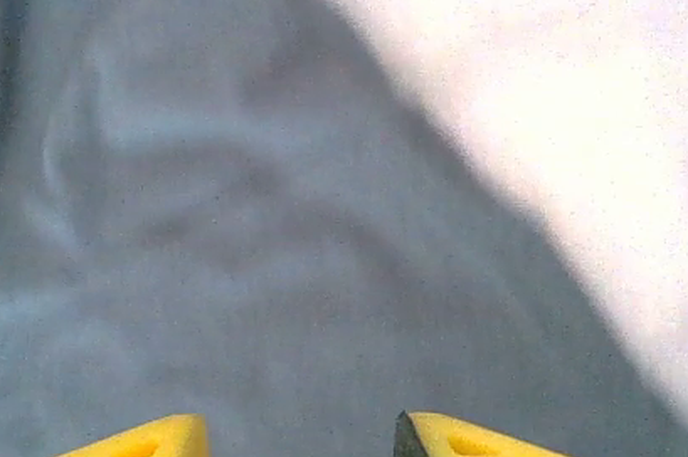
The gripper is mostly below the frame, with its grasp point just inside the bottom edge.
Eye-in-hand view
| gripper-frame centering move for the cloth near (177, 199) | 5 centimeters to the left and 4 centimeters down |
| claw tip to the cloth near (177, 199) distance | 17 centimeters |
